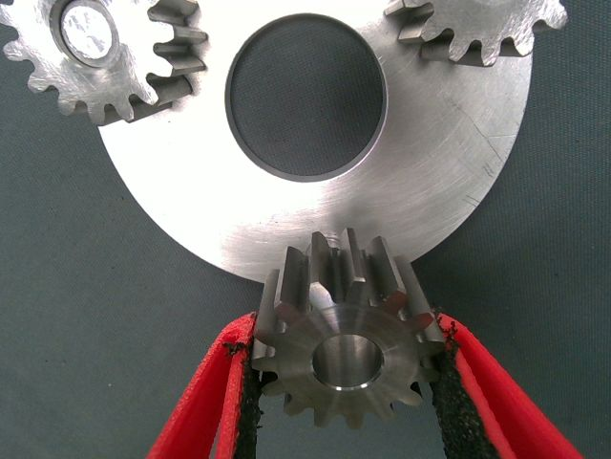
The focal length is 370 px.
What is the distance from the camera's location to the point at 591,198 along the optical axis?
13.4cm

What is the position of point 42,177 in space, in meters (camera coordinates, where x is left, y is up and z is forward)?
(0.099, 0.017, 0.133)

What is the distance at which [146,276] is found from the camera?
14.9cm

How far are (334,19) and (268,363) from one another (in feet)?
0.310

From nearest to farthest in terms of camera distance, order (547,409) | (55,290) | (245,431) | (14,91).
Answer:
(245,431) < (14,91) < (55,290) < (547,409)

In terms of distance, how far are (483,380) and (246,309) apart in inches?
4.10

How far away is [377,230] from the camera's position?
0.426ft

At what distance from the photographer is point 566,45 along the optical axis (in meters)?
0.113

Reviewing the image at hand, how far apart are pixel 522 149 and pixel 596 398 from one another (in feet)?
0.447

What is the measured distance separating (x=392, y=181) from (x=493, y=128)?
0.035m

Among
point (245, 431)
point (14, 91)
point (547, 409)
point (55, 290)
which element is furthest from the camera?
point (547, 409)

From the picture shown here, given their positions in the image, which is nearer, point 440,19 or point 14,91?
point 440,19

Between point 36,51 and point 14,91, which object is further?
point 14,91

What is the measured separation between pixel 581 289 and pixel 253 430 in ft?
0.481

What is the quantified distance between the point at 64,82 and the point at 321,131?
7.1 cm

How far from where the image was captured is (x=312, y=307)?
75 millimetres

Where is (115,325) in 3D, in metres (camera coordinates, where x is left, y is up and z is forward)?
(0.086, -0.045, 0.160)

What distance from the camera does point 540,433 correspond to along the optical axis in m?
0.059

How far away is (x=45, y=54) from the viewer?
0.276 feet

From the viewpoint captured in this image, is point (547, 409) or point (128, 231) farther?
point (547, 409)

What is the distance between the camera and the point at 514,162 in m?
0.128

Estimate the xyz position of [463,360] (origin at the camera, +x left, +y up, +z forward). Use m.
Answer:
(-0.031, -0.028, 0.074)

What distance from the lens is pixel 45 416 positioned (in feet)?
0.604
